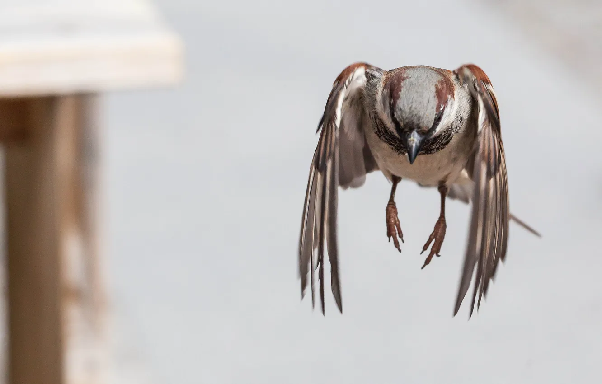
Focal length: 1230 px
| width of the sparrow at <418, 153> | 7 cm. |
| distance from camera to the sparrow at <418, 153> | 39 cm. |
